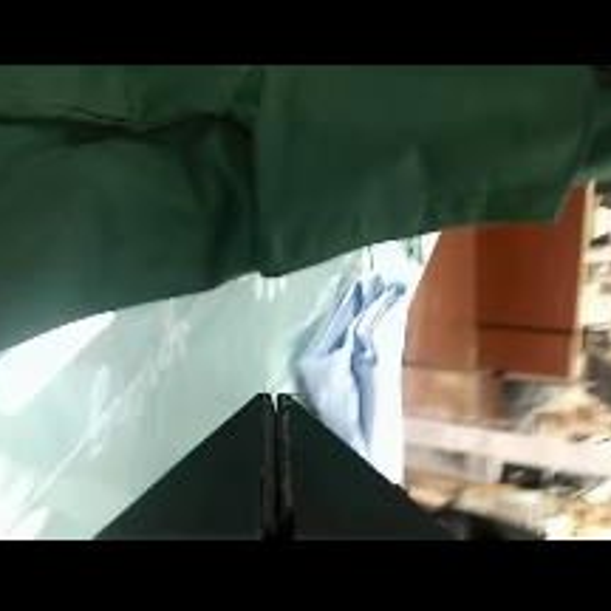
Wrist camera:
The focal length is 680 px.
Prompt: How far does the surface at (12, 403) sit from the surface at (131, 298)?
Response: About 8.7 cm

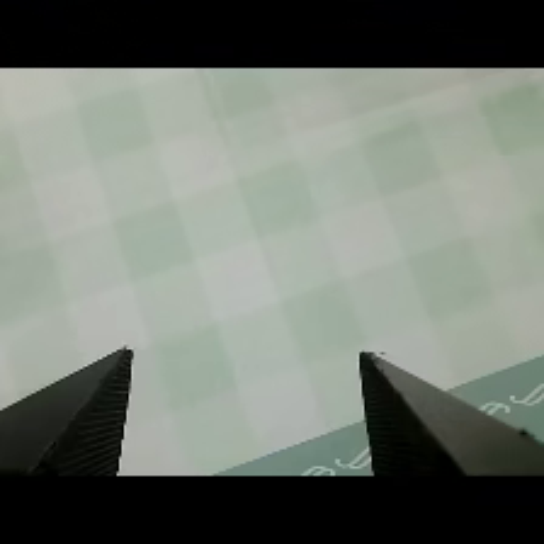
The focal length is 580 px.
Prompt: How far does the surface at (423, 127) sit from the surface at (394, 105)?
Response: About 2.2 cm

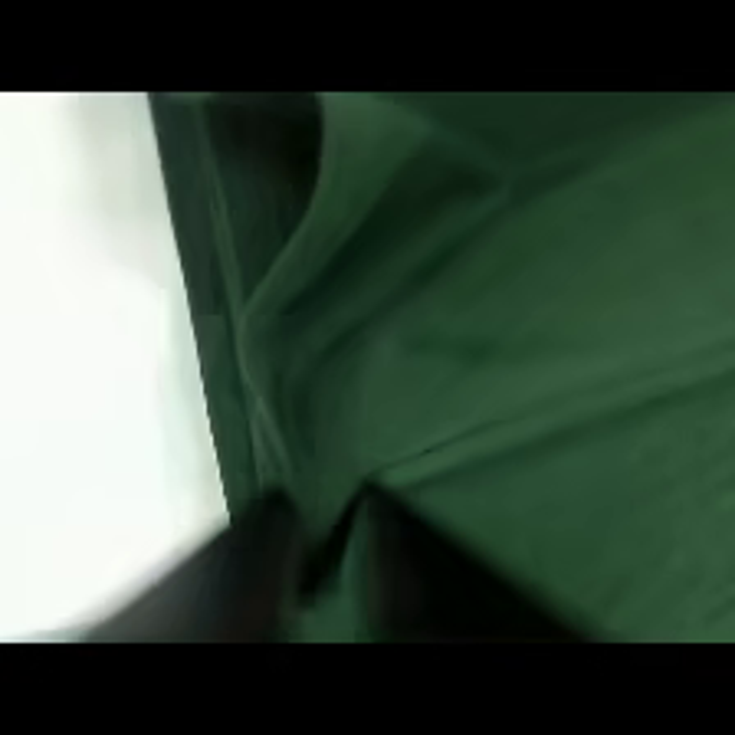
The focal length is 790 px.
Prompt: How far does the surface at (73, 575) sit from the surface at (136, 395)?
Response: About 5.9 cm

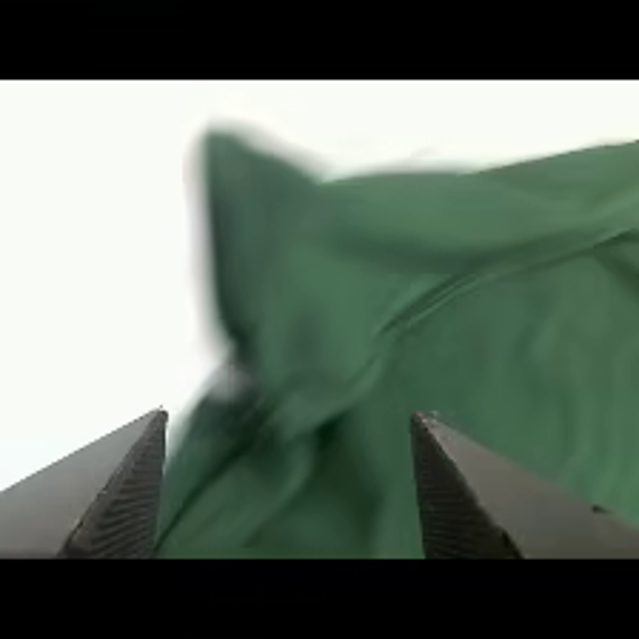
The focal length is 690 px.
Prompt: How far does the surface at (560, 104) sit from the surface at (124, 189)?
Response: About 32.2 cm

